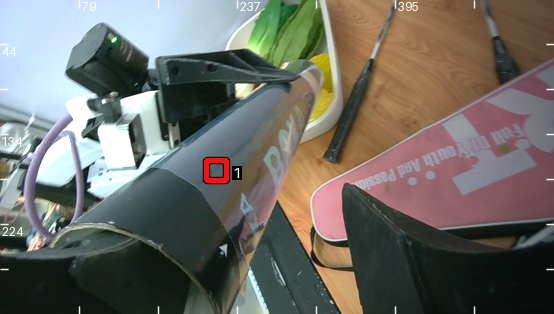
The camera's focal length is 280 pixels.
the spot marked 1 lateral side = left
